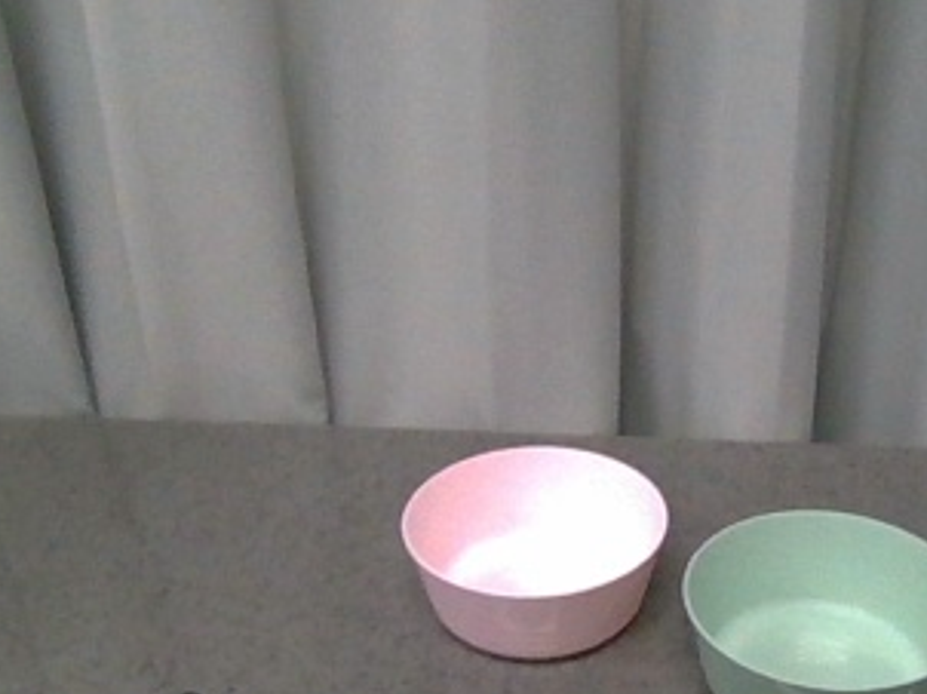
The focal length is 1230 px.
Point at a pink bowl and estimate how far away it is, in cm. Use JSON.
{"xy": [532, 538], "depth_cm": 60.9}
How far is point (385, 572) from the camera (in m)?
0.593
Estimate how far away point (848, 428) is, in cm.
73.4
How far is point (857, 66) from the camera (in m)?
0.632
